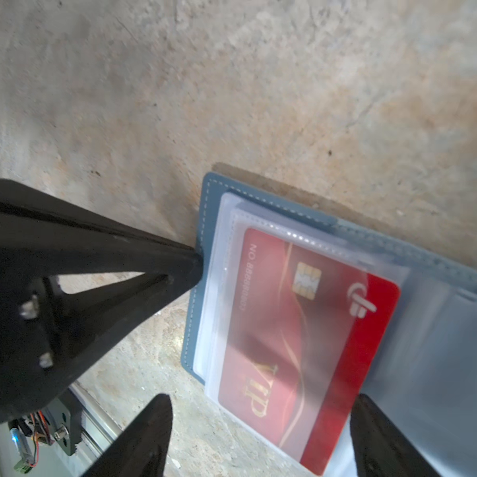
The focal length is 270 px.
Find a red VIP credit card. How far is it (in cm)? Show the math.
Position in the image: (296, 326)
Edge pixels: (221, 319), (364, 379)
Apparent span = √((364 − 221)² + (379 − 319)²) = 155 px
Real span ≈ 6.2 cm
Distance from the camera = focal length × real span / apparent span = 270 × 6.2 / 155 = 10.8 cm
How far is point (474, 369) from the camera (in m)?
0.079
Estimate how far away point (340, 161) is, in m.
0.090
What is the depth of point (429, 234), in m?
0.082
